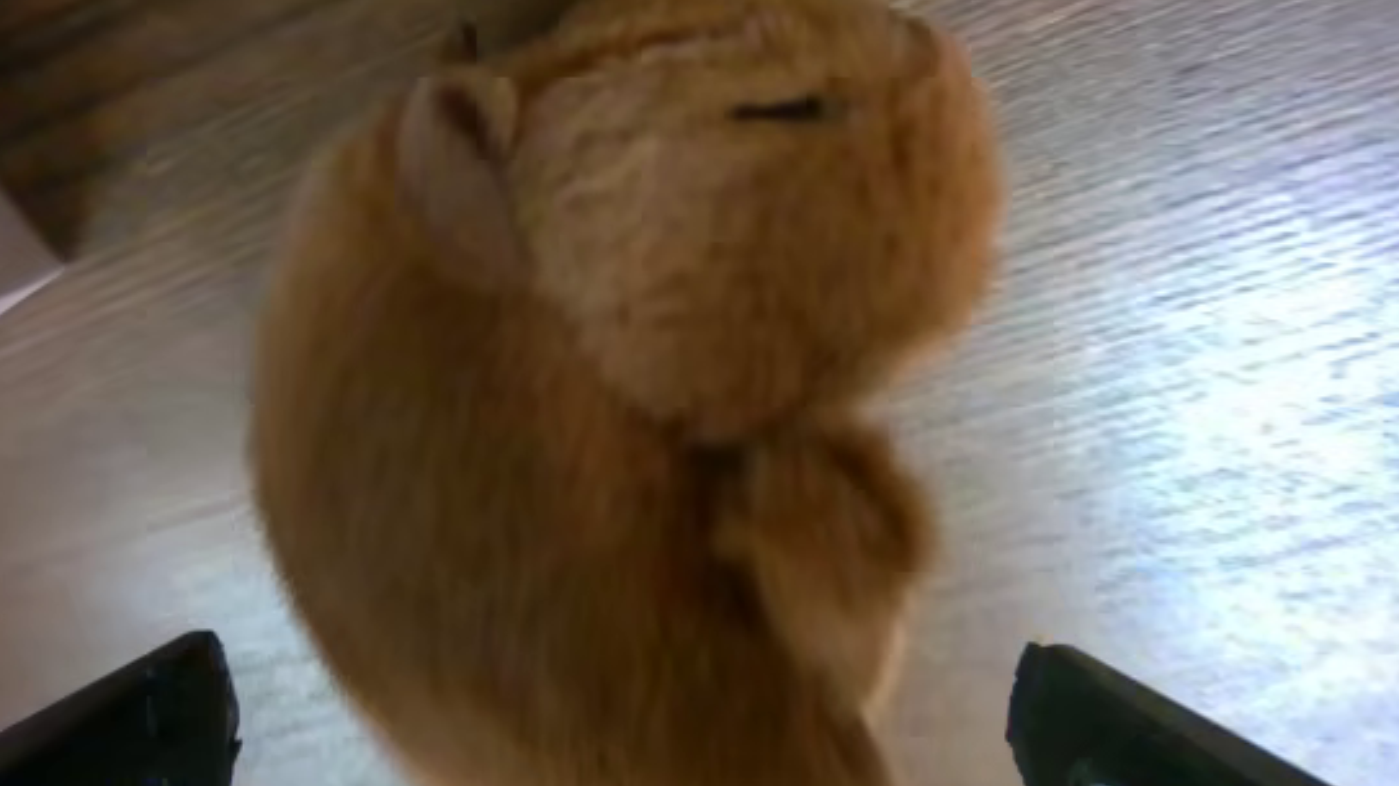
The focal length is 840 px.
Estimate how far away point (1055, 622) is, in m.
0.165
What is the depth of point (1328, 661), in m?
0.162
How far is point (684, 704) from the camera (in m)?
0.088
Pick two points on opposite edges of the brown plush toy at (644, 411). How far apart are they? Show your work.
True size ≈ 7.0 cm
Opposite edges: (260, 359), (888, 444)
Size in pixels = √((888 − 260)² + (444 − 359)²) = 634 px
